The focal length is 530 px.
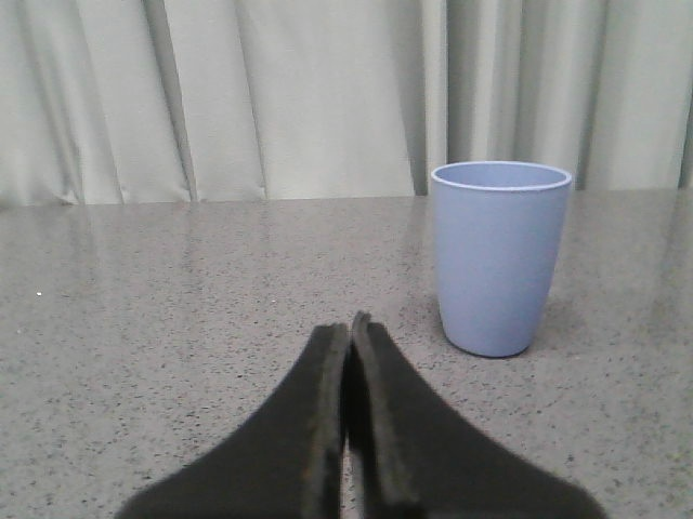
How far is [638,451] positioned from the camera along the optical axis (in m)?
0.241

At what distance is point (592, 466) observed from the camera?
0.763ft

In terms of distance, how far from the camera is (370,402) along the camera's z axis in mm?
85

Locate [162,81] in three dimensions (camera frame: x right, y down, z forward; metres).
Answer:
(-0.221, -0.184, 0.639)

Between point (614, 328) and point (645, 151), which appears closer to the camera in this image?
point (614, 328)

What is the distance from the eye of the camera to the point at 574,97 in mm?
678

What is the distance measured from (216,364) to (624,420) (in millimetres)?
220

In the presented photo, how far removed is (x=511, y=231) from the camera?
0.280 metres

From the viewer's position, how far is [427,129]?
2.246 ft

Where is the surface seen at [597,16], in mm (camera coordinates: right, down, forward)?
(308, -270, 660)

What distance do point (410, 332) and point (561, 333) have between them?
3.80 inches

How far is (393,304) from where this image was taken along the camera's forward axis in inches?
15.31

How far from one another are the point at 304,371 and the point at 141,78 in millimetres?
619

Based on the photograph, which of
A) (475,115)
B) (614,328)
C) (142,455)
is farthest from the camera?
(475,115)

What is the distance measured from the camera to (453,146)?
2.308 feet

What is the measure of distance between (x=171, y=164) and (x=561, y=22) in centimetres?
51.1

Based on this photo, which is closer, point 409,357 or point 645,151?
point 409,357

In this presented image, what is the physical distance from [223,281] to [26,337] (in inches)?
5.55

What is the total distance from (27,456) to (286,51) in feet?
1.696

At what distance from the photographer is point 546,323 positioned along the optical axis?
1.175ft

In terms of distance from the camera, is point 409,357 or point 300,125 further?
point 300,125

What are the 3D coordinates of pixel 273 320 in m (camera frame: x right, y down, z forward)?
(-0.051, 0.059, 0.367)

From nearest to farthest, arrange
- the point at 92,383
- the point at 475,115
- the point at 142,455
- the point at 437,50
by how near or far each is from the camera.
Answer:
the point at 142,455
the point at 92,383
the point at 437,50
the point at 475,115
